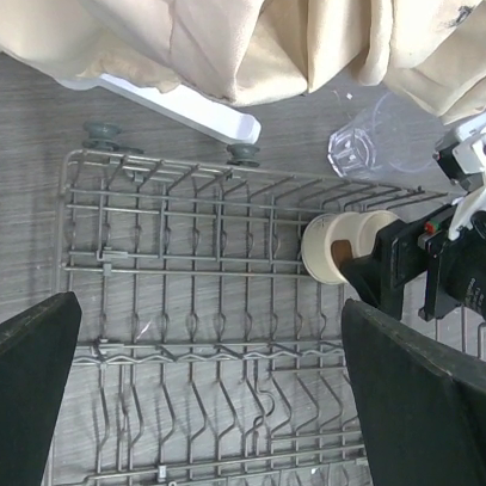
Considering the beige cloth at (459, 35) and the dish rack at (207, 422), which is farther from the gripper's fingertip position? the dish rack
Relative to the dish rack at (207, 422), is the tan-brown opaque cup at (337, 238) on the left or the right in the image? right
Destination is the tan-brown opaque cup at (337, 238). Moving the beige cloth at (459, 35) there: closer to the camera or farther from the camera? farther
quick one: in the image, would the tan-brown opaque cup at (337, 238) go down or up to get to the beige cloth at (459, 35)? up
